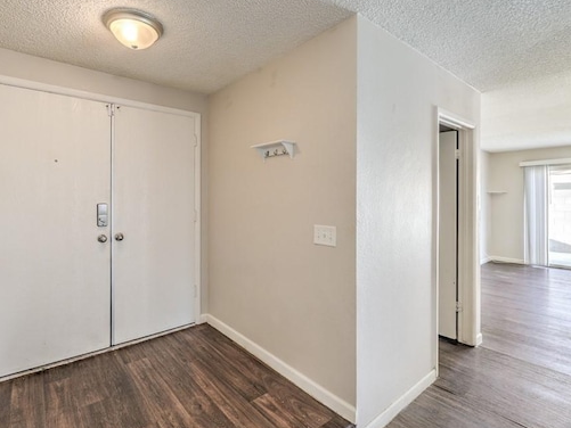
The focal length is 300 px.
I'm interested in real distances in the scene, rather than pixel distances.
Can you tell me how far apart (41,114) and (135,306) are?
177 centimetres

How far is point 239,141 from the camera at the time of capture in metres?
2.69

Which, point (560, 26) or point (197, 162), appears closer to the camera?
point (560, 26)

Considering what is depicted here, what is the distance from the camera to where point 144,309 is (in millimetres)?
2689

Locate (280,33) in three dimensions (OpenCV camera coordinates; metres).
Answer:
(-0.04, -1.18, 1.95)

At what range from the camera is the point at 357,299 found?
1.82 metres

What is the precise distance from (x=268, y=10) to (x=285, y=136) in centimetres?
79

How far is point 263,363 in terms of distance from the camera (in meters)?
2.42

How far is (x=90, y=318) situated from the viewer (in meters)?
2.38

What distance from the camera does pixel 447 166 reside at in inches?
124

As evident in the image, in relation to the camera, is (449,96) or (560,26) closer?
(560,26)

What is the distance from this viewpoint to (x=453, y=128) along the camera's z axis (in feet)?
9.80

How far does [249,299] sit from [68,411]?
1.42m

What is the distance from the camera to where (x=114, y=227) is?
8.12 ft

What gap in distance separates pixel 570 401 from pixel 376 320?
1.58 meters

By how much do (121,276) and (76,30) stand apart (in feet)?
6.22

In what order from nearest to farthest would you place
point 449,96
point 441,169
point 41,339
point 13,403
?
point 13,403, point 41,339, point 449,96, point 441,169

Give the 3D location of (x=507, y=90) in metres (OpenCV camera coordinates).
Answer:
(2.15, -1.21, 3.18)

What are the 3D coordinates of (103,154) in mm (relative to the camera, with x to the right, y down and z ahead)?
(-1559, -510, 2400)

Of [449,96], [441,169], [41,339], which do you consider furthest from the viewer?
[441,169]

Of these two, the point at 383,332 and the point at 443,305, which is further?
the point at 443,305

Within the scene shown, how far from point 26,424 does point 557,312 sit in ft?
18.0

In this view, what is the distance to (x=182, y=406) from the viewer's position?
1.87 metres
